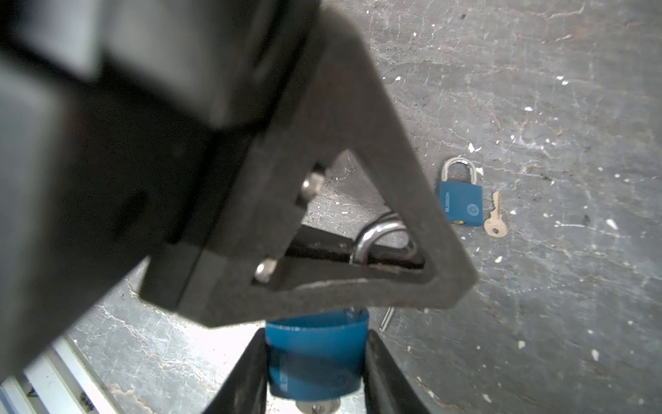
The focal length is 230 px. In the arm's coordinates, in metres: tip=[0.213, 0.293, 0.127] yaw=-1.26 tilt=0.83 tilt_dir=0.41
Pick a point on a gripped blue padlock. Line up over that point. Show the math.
Gripped blue padlock: at (317, 354)
Where the gripper would land: (313, 339)
Offset right in the image ≈ 0.003 m
Offset up in the image ≈ -0.002 m
Image right, in the arm's axes = (cos(yaw), sin(yaw)) = (cos(-1.26), sin(-1.26)) = (0.306, -0.952)
Image up, in the arm's axes = (-sin(yaw), cos(yaw)) = (0.952, 0.306)
Move = offset right × image right + offset up × image up = 0.003 × (0.306, -0.952) + (-0.002) × (0.952, 0.306) = (-0.001, -0.003) m
New position = tip + move = (0.213, 0.293) + (-0.001, -0.003) = (0.212, 0.290) m
Distance to move = √((-0.001)² + (-0.003)²) = 0.003 m
Lined up to begin with (within 0.02 m)? 0.003 < 0.02, so yes
